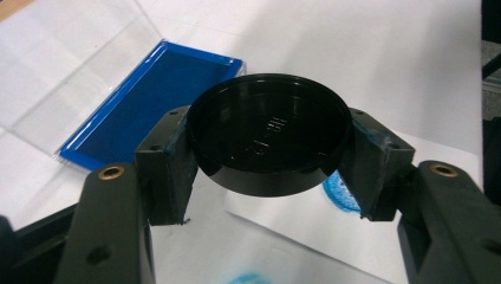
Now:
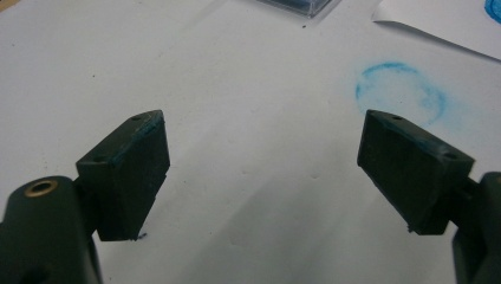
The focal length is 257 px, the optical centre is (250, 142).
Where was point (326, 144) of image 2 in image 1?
out of view
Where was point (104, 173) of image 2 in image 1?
on the gripper
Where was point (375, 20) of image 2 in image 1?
[227, 208]
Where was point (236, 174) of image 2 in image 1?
out of view
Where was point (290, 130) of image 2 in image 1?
out of view
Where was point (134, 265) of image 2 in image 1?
out of view
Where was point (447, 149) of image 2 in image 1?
on the gripper
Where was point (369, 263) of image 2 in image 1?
out of view
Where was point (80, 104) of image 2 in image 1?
out of view
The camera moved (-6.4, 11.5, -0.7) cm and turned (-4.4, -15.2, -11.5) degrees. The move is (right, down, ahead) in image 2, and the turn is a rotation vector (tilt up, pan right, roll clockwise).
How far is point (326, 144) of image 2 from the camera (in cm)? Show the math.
Same point in image 1: out of view, so can't triangulate
Depth by eye ≈ 13.7 cm
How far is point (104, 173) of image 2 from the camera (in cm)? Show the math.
Same point in image 1: it moves with the camera, so can't triangulate
Depth by eye ≈ 6.7 cm
